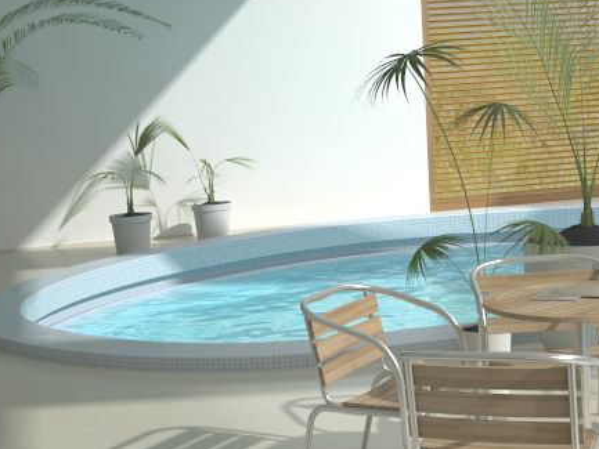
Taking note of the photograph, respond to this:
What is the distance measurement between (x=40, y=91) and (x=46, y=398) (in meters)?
6.52

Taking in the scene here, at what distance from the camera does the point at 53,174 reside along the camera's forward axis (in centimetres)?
1243

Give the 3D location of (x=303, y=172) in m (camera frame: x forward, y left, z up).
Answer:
(12.99, -0.04, 0.55)

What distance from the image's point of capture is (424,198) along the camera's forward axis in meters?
13.3

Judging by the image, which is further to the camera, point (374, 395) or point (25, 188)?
point (25, 188)

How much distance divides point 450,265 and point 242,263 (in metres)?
1.99

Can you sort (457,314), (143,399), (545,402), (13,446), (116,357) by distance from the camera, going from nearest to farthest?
(545,402), (13,446), (143,399), (116,357), (457,314)

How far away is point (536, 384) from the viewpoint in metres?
3.67

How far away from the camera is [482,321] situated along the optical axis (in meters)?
4.97

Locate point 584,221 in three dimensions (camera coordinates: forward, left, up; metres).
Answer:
(6.42, -1.48, 0.01)

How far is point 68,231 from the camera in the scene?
12512 millimetres

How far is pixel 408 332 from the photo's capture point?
7058 mm

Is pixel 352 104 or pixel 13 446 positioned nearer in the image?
pixel 13 446

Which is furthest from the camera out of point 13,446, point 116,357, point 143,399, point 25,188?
point 25,188

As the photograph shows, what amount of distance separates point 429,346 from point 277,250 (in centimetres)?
522

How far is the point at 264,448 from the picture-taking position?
5.26 metres

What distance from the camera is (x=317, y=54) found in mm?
12893

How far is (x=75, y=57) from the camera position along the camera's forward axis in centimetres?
1236

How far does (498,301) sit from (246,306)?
224 inches

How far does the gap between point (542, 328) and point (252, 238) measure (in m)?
6.63

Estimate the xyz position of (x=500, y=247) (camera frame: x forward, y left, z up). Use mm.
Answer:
(12374, -2014, -239)

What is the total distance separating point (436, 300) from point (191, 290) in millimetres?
2352

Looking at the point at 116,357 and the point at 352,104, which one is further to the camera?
the point at 352,104
